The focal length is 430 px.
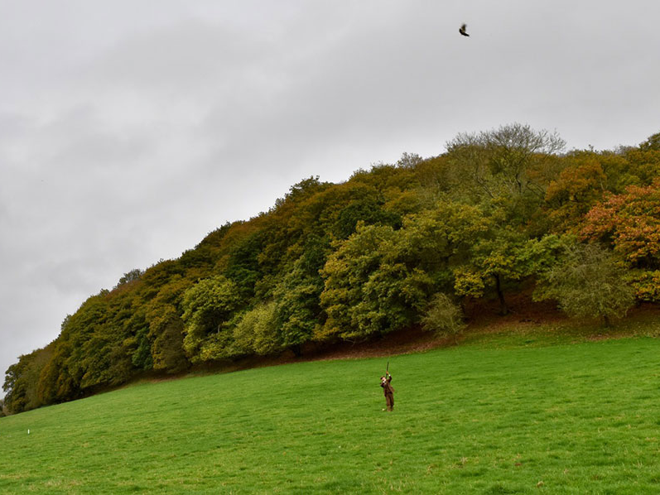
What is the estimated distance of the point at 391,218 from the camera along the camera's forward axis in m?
55.0

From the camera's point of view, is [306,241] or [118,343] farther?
[118,343]

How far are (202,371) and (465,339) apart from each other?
4070cm

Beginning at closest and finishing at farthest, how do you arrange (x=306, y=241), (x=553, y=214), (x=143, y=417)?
(x=143, y=417) < (x=553, y=214) < (x=306, y=241)

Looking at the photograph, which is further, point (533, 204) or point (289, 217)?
point (289, 217)

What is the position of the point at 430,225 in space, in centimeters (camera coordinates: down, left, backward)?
(-224, -1023, -4489)

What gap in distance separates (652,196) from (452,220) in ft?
53.1

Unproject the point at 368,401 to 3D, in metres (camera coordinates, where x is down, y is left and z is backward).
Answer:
(8.37, -2.05, -23.66)

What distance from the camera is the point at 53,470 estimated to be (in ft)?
60.4

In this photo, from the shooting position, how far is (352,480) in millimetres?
11829

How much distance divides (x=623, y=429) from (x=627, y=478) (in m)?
4.24

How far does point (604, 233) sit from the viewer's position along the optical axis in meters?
38.5

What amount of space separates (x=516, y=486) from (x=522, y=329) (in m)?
32.8

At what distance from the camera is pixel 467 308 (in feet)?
167

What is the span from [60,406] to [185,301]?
71.6 feet

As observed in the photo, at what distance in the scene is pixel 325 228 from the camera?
207ft

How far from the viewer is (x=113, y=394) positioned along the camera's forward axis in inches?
2295

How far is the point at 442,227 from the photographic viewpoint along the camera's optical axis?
44.8 meters

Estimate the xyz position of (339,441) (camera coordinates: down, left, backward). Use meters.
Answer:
(7.37, -0.33, -16.45)

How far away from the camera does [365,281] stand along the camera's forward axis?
1890 inches

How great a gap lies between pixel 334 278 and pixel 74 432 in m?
29.3

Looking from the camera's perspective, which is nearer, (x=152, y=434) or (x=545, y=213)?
(x=152, y=434)

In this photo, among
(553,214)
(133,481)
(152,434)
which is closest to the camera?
(133,481)
